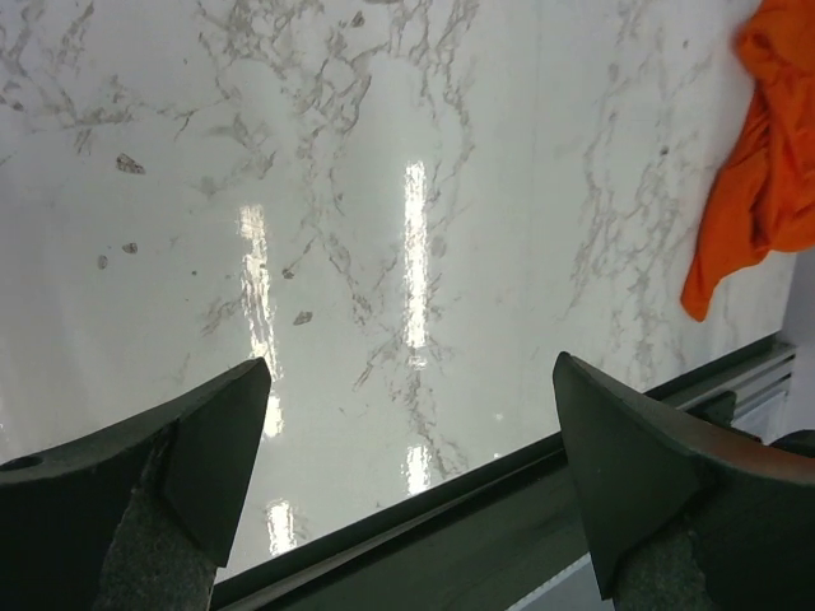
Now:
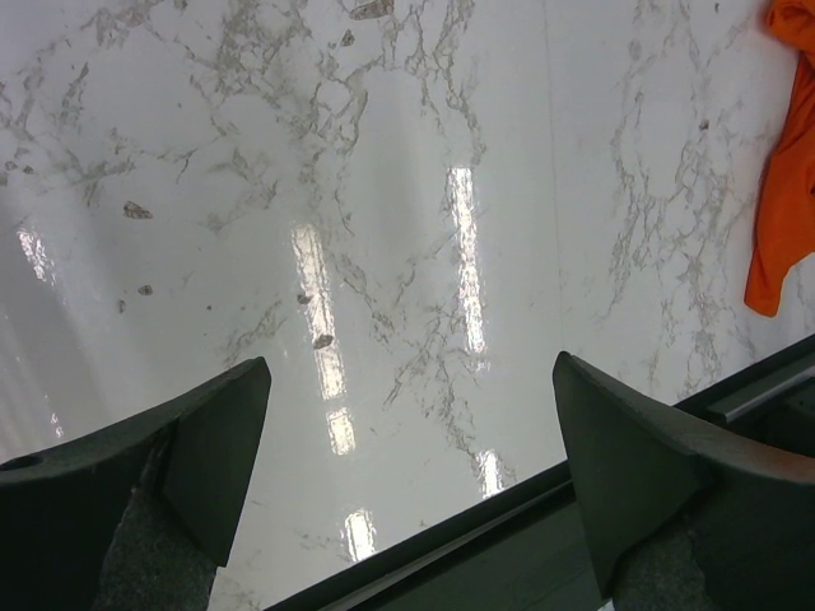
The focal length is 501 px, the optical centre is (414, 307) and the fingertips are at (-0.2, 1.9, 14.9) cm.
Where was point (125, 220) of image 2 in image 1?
[116, 173]
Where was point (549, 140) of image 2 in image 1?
[531, 146]
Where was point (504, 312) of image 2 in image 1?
[475, 306]
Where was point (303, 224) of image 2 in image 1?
[296, 199]
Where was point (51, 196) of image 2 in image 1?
[40, 137]
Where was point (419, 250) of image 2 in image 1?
[403, 237]
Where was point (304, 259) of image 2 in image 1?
[294, 233]
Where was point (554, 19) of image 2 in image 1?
[548, 32]
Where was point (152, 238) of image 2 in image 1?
[142, 195]
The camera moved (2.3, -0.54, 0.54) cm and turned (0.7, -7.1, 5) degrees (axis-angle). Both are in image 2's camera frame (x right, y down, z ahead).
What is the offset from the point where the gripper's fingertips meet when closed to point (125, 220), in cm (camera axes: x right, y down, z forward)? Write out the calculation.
Same point in image 1: (116, 173)
Lens distortion: small
With the camera's turn undone = (116, 173) rotated by (-0.7, 7.1, -5) degrees = (186, 210)
Parallax in x = 186 - 125 = 61 px
Pixels from centre = 186 - 414 = -228 px
Depth = (focal length · move right - pixels from centre · move ahead) / parallax = (501 · 2.3 - (-228) · 0.54) / 61 = (1152.3 - (-123.12)) / 61 = 1275.42 / 61 = 20.9 cm
Right of the camera = (x - centre x) · depth / focal length = (125 - 414) · 20.9 / 501 = -12.1 cm
Down from the camera = (y - centre y) · depth / focal length = (220 - 307) · 20.9 / 501 = -3.6 cm
From the fingertips = (right, down, depth) - fingertips = (-12.1, -3.6, 20.9) - (-0.2, 1.9, 14.9) = (-11.9, -5.5, 6.0) cm
Between the fingers? no
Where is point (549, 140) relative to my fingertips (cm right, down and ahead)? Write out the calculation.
Same point in image 1: (531, 146)
Lens distortion: small
With the camera's turn undone = (531, 146) rotated by (-0.7, 7.1, -5) degrees = (583, 134)
Parallax in x = 583 - 549 = 34 px
Pixels from centre = 583 - 414 = 169 px
Depth = (focal length · move right - pixels from centre · move ahead) / parallax = (501 · 2.3 - 169 · 0.54) / 34 = (1152.3 - 91.26) / 34 = 1061.04 / 34 = 31.2 cm
Right of the camera = (x - centre x) · depth / focal length = (549 - 414) · 31.2 / 501 = 8.4 cm
Down from the camera = (y - centre y) · depth / focal length = (140 - 307) · 31.2 / 501 = -10.4 cm
From the fingertips = (right, down, depth) - fingertips = (8.4, -10.4, 31.2) - (-0.2, 1.9, 14.9) = (8.6, -12.3, 16.3) cm
Between the fingers? no
